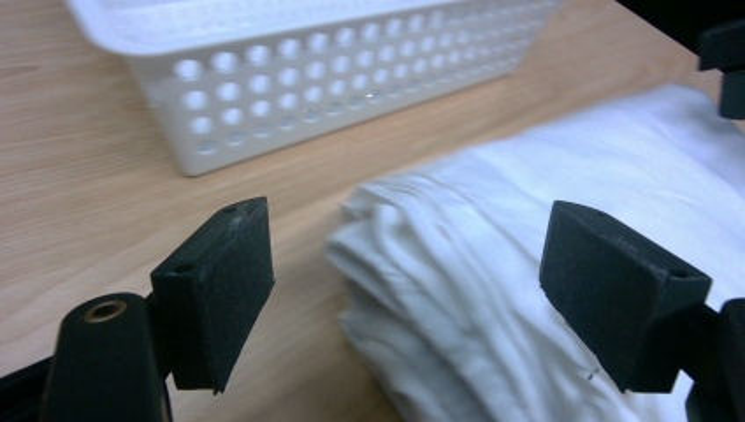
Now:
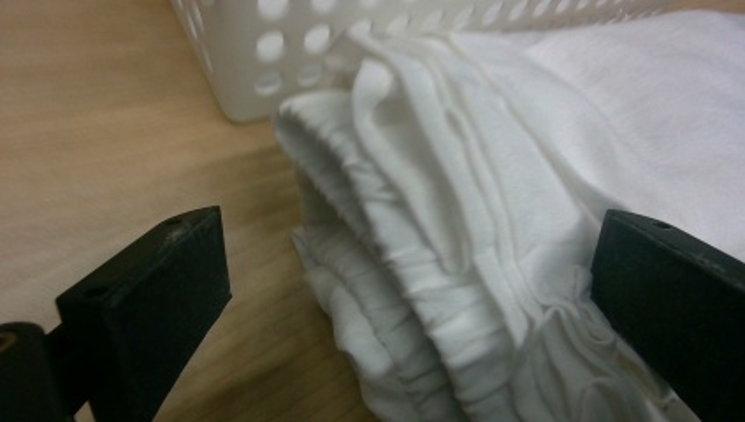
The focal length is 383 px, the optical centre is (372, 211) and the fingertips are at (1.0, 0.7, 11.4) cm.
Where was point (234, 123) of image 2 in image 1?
[191, 177]
